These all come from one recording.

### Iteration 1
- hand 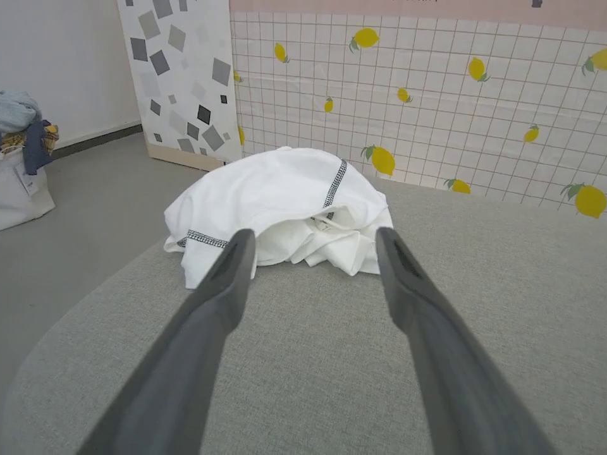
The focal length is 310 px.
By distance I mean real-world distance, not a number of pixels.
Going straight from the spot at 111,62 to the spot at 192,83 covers 713 millimetres.
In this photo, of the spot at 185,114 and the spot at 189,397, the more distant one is the spot at 185,114.

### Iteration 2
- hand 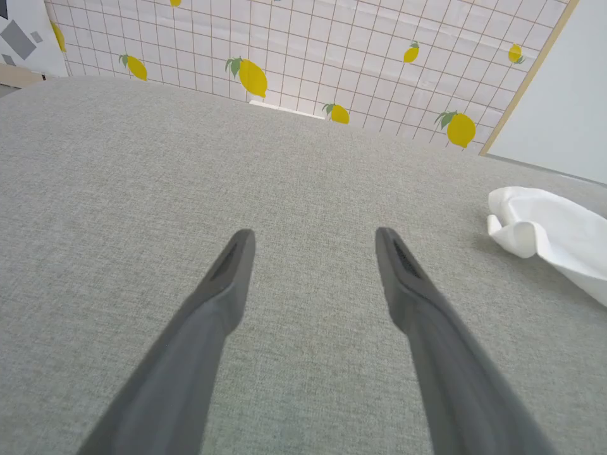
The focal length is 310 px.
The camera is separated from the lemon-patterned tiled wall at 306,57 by 774 millimetres.

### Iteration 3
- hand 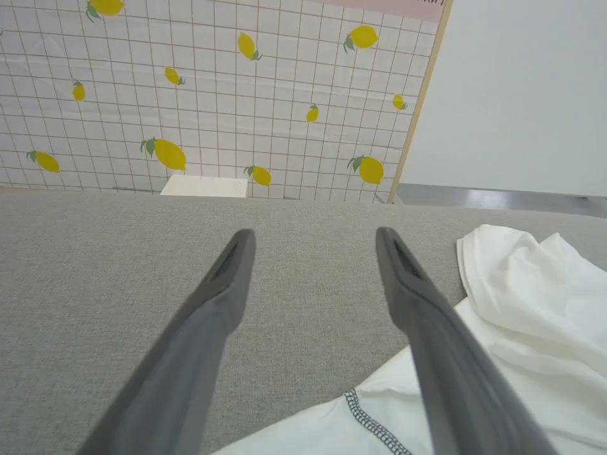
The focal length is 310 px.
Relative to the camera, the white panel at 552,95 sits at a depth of 1041 millimetres.
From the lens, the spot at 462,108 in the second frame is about 798 millimetres away.

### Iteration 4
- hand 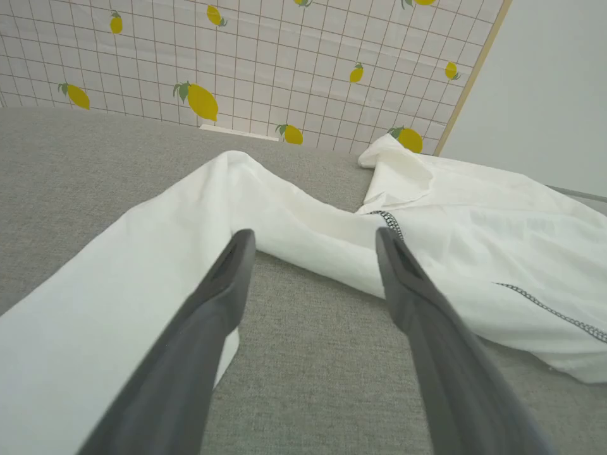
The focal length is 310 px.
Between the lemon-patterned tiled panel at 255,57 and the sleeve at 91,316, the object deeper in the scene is the lemon-patterned tiled panel.
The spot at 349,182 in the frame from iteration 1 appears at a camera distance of 350 millimetres.
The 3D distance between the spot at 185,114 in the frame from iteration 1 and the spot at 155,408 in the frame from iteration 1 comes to 1389 millimetres.
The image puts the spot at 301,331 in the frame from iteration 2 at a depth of 167 millimetres.
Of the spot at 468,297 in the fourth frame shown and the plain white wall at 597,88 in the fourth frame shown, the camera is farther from the plain white wall at 597,88 in the fourth frame shown.
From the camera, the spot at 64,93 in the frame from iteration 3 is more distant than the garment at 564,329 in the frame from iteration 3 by 493 millimetres.
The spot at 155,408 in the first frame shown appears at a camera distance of 57 millimetres.
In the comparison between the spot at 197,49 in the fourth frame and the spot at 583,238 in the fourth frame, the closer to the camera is the spot at 583,238 in the fourth frame.
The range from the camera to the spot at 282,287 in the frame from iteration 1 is 308 millimetres.
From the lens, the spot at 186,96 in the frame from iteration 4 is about 813 millimetres away.
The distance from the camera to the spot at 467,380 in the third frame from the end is 60 millimetres.
